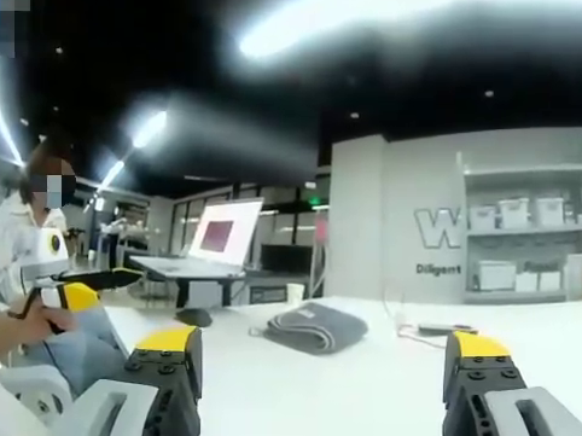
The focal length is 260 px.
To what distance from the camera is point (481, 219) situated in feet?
6.175

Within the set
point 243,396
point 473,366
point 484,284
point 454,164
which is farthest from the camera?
point 454,164

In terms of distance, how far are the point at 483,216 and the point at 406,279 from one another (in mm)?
1159

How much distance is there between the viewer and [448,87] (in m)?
2.011

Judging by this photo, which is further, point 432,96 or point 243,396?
point 432,96

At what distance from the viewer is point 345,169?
3.170m

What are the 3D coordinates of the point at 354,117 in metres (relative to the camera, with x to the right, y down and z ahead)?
(0.752, -1.222, 2.874)

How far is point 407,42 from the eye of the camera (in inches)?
65.56

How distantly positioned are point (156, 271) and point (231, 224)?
1.079ft

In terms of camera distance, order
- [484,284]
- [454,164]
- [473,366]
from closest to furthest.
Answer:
[473,366] < [484,284] < [454,164]

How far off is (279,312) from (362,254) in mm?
2175

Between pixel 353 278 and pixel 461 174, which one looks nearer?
pixel 461 174

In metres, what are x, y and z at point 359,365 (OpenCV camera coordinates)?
(0.116, 0.265, 0.392)

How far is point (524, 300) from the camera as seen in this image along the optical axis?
1.475 m

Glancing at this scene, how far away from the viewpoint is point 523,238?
73.23 inches

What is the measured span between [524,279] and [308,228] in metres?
3.184

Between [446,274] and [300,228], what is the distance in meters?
2.422

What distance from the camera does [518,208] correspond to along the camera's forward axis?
153.9cm

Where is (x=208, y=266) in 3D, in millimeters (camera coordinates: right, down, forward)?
(-257, 148, 753)

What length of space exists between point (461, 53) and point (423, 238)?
2038mm

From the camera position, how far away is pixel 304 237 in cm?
413.6

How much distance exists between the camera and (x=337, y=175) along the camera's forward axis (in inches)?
126.78

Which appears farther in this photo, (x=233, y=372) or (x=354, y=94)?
(x=354, y=94)
